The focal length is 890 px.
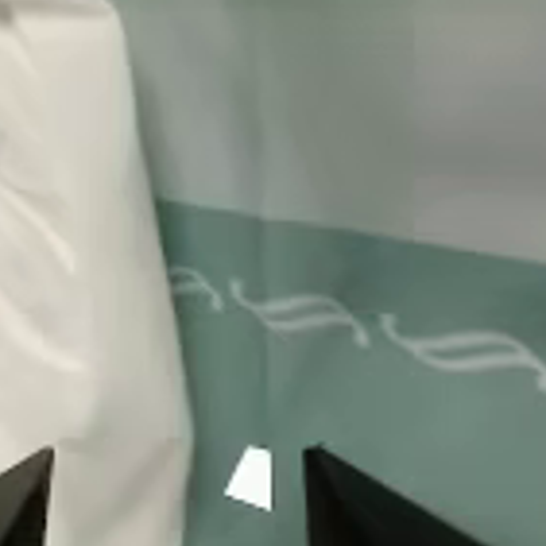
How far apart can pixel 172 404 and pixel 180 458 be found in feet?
0.05

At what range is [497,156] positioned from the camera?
16.1cm

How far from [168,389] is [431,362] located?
0.07 meters

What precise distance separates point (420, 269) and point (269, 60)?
2.00 inches

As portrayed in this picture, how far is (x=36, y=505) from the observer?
0.17 meters

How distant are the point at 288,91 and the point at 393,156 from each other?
2.5cm

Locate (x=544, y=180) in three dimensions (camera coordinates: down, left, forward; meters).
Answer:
(-0.016, -0.046, 0.159)

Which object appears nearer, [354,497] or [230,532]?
[354,497]

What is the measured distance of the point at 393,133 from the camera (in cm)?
17.0

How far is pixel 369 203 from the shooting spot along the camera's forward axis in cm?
17.8

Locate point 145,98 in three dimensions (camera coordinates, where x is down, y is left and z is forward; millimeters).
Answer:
(-40, 29, 203)

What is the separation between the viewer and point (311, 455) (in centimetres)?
19.3

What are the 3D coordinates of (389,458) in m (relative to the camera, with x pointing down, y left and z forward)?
(0.040, -0.025, 0.193)

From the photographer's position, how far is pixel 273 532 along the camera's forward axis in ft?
0.73

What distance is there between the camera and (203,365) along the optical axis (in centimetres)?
22.0

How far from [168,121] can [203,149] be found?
0.01 m

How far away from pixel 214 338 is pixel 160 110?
2.21 inches

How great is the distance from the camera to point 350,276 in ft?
0.62

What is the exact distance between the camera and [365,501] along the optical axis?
0.540ft
